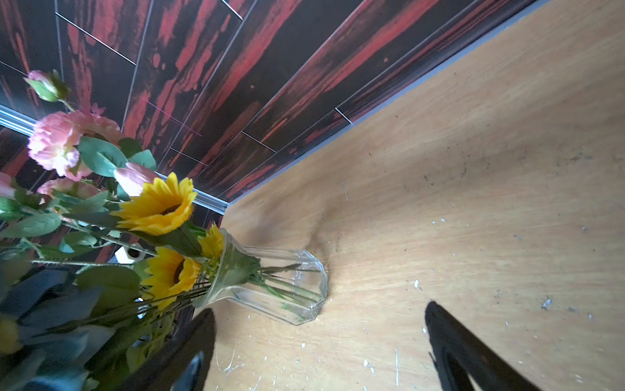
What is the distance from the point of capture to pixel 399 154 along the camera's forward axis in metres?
0.356

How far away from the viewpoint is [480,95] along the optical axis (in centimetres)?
29.5

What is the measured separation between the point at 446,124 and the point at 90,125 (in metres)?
0.455

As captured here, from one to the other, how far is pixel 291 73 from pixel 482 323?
0.449 metres

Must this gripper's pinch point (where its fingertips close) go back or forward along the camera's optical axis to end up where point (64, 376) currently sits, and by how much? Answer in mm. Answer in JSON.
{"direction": "forward", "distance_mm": 56}

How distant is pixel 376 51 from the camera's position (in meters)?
0.376

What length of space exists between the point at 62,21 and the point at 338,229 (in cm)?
59.7

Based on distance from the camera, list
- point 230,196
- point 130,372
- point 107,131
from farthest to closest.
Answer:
1. point 230,196
2. point 107,131
3. point 130,372

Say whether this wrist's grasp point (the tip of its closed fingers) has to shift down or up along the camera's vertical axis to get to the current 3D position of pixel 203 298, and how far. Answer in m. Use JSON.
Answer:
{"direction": "down", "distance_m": 0.057}

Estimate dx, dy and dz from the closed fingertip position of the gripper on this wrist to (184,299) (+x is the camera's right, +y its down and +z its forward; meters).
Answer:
(-0.139, 0.052, 0.133)

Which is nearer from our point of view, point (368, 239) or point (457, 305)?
point (457, 305)

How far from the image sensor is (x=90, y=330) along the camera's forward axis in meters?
0.166

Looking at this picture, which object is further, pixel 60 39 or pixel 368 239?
pixel 60 39

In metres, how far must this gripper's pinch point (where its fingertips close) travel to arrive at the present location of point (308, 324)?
0.301

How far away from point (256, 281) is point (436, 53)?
44.0 centimetres

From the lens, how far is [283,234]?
51.2 centimetres

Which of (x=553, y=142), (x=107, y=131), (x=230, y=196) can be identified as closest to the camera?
(x=553, y=142)

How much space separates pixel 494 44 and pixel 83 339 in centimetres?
53.4

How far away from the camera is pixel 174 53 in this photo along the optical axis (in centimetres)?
41.7

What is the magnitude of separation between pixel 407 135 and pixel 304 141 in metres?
0.289

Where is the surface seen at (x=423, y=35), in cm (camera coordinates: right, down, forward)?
(17.2, -23.5, 34.8)

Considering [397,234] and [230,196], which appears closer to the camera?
[397,234]

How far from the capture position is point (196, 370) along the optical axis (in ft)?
0.274

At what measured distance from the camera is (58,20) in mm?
385

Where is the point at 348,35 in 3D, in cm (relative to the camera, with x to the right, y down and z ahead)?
(5.3, -24.3, 35.9)

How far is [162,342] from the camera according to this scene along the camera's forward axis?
8.74 inches

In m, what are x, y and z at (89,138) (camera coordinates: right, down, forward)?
(-0.255, -0.058, 0.245)
